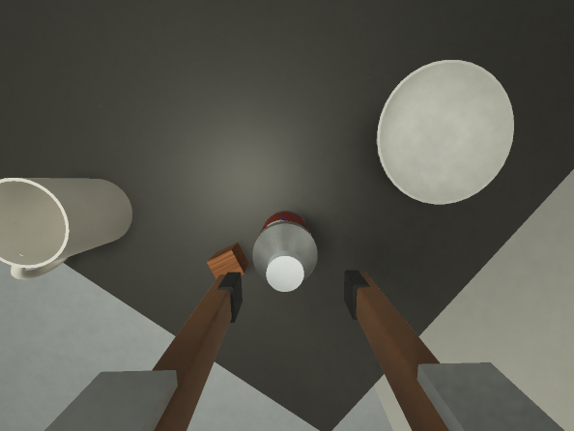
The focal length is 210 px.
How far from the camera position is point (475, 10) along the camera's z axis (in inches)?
10.34

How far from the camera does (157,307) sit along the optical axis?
324mm

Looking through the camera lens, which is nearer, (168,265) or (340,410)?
(168,265)

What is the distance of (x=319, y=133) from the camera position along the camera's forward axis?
286 mm

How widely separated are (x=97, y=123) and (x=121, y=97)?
0.155 ft

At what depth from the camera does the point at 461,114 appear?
0.890 feet

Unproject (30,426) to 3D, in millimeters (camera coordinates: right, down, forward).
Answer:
(-1332, 1096, 1170)

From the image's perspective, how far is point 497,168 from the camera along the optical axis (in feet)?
0.819

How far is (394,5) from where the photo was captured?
10.29 inches

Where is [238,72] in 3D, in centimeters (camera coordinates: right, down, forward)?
(-6.3, -18.4, 27.3)

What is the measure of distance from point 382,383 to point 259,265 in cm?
64.7

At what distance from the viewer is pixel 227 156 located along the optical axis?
0.290 metres

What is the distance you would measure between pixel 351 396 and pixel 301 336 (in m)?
0.136

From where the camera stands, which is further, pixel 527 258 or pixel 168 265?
pixel 527 258

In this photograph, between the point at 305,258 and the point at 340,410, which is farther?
the point at 340,410

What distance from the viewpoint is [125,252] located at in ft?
1.019

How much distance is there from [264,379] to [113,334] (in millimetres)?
1157
